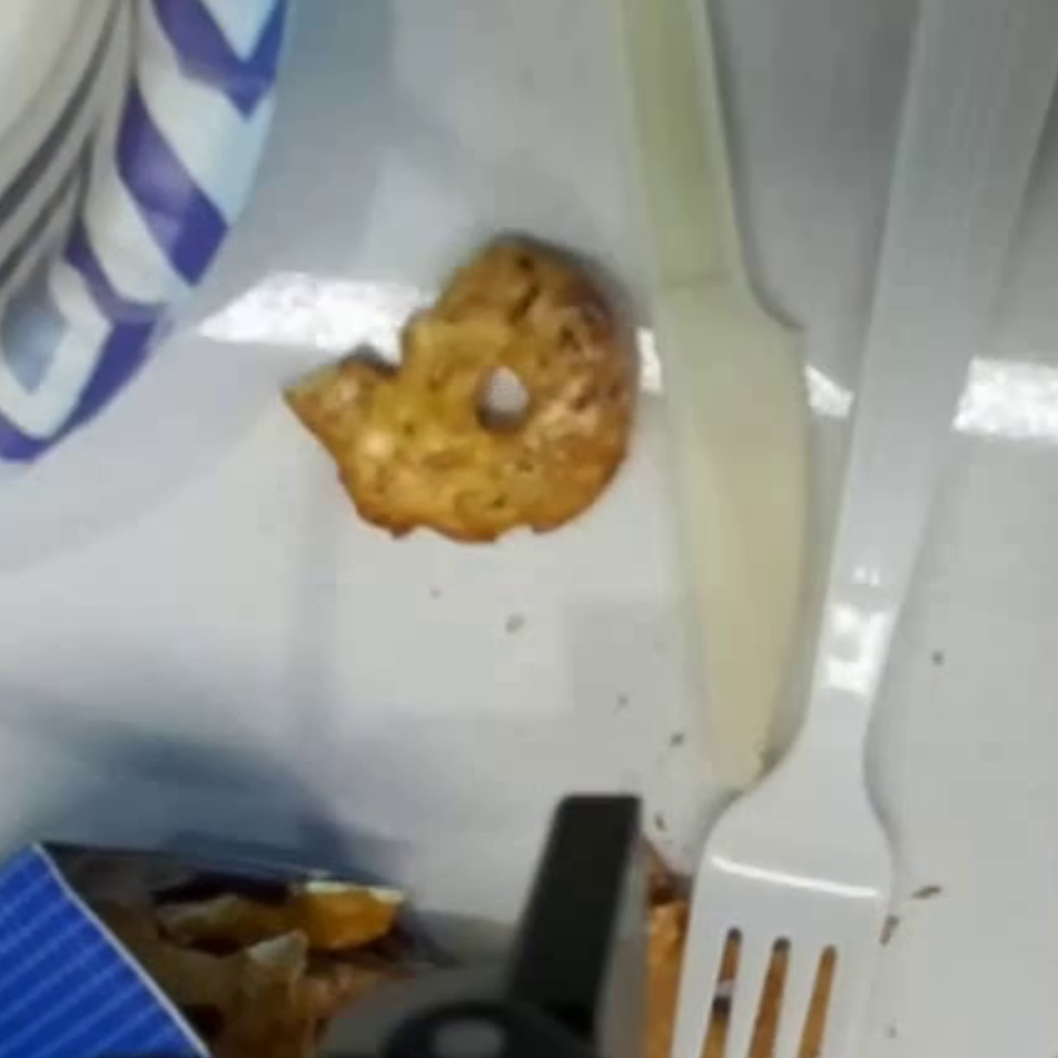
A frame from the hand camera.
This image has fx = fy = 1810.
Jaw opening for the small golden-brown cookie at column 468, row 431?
~4.1 cm.
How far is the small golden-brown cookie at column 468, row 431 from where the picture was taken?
~22.1 cm.
